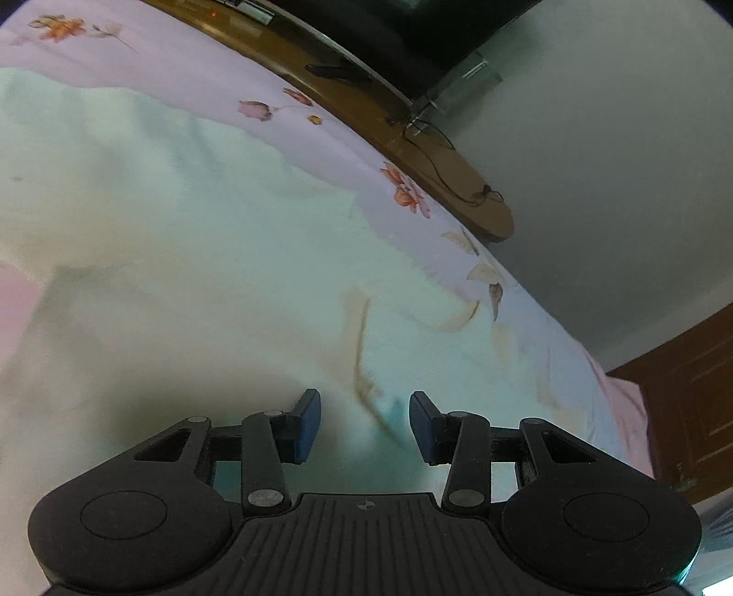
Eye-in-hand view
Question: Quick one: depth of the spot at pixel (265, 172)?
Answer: Relative to the camera, the spot at pixel (265, 172) sits at a depth of 199mm.

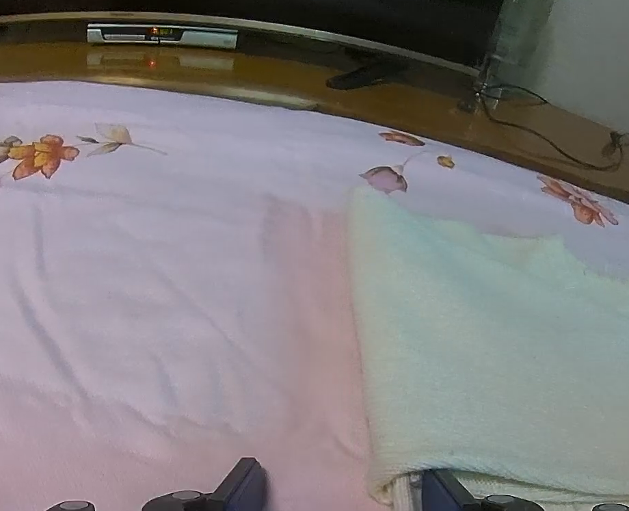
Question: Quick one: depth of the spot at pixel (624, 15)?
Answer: Relative to the camera, the spot at pixel (624, 15) sits at a depth of 857mm.

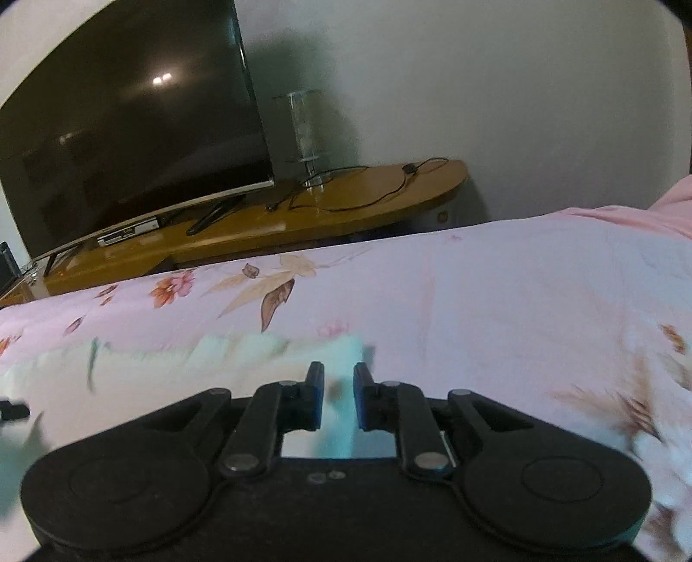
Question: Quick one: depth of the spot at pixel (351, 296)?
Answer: Relative to the camera, the spot at pixel (351, 296) sits at a depth of 269mm.

